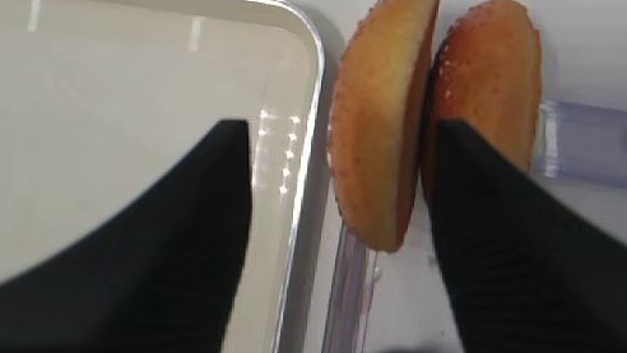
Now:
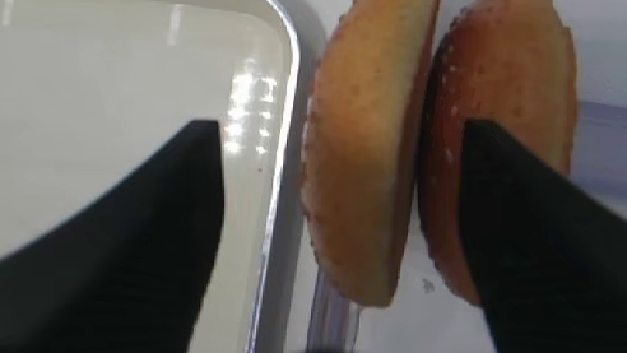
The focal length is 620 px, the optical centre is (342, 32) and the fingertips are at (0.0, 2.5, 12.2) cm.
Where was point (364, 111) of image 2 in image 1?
[377, 88]
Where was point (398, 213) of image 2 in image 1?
[404, 166]
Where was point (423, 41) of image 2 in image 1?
[423, 37]
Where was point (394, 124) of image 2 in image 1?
[400, 97]
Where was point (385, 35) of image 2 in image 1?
[393, 31]
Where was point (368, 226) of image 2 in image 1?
[380, 176]
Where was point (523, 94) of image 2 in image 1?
[499, 78]
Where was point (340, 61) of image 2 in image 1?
[359, 52]
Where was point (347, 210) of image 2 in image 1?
[363, 164]
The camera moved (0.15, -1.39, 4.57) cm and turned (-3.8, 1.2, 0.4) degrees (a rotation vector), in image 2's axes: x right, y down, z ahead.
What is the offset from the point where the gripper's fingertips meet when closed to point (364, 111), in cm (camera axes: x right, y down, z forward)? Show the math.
In image 1: (377, 88)
Lens distortion: small
Without the rotation = (377, 88) rotated by (3.8, -1.2, -0.4) degrees = (364, 46)
Disparity in y = 46 − 111 = -65 px
Pixels from centre = 46 − 32 = 14 px
Depth = (focal length × move down − pixels from centre × move ahead) / disparity = (620 × (-1.39) − 14 × 4.57) / (-65) = (-861.8 − 63.98) / (-65) = -925.78 / (-65) = 14.2 cm
Right of the camera = (x − centre x) × depth / focal length = (364 − 342) × 14.2 / 620 = 0.5 cm
Down from the camera = (y − centre y) × depth / focal length = (111 − 32) × 14.2 / 620 = 1.8 cm
From the fingertips = (right, down, depth) − fingertips = (0.5, 1.8, 14.2) − (0.0, 2.5, 12.2) = (0.5, -0.7, 2.0) cm
Between the fingers? no
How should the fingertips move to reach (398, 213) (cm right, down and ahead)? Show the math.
In image 1: (404, 166)
Lens distortion: small
Without the rotation = (404, 166) rotated by (3.8, -1.2, -0.4) degrees = (391, 123)
Disparity in y = 123 − 213 = -90 px
Pixels from centre = 123 − 32 = 91 px
Depth = (focal length × move down − pixels from centre × move ahead) / disparity = (620 × (-1.39) − 91 × 4.57) / (-90) = (-861.8 − 415.87) / (-90) = -1277.67 / (-90) = 14.2 cm
Right of the camera = (x − centre x) × depth / focal length = (398 − 342) × 14.2 / 620 = 1.3 cm
Down from the camera = (y − centre y) × depth / focal length = (213 − 32) × 14.2 / 620 = 4.1 cm
From the fingertips = (right, down, depth) − fingertips = (1.3, 4.1, 14.2) − (0.0, 2.5, 12.2) = (1.3, 1.6, 2.0) cm
Between the fingers? no
